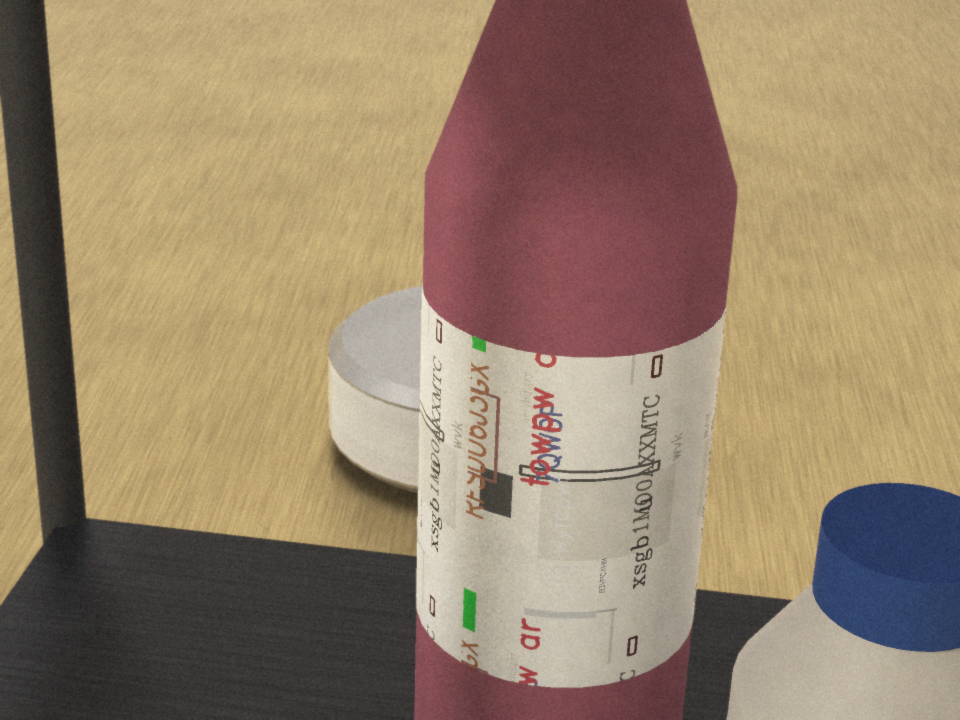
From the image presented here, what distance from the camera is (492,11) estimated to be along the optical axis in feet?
1.06

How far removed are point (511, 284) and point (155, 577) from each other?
0.585ft

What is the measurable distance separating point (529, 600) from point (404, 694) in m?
0.08

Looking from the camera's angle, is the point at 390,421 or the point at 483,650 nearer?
the point at 483,650

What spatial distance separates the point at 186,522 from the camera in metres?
0.51

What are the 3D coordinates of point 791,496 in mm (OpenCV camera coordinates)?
(94, 41, 536)

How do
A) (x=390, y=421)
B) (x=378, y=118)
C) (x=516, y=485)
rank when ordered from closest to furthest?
(x=516, y=485)
(x=390, y=421)
(x=378, y=118)

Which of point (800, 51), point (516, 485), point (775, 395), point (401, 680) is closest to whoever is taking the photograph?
point (516, 485)

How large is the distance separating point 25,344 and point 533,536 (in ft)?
0.57

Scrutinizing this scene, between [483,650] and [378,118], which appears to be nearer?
[483,650]

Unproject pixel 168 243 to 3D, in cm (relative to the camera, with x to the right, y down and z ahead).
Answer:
(-12.1, -4.5, 68.9)

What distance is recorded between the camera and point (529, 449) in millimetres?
335

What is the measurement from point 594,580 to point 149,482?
0.22 meters

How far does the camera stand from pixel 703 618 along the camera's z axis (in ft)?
1.48

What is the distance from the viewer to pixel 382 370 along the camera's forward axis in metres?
0.53

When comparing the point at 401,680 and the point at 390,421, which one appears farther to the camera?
the point at 390,421

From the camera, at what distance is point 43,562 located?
46.3 cm

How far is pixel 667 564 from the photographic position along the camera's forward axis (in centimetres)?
35.5

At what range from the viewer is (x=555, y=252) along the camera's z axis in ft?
1.04

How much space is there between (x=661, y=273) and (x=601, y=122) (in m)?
0.03

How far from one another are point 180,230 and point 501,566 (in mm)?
383

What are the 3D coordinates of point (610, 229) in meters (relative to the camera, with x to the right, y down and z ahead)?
(0.023, -0.023, 0.314)

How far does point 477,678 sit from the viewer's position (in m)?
0.36
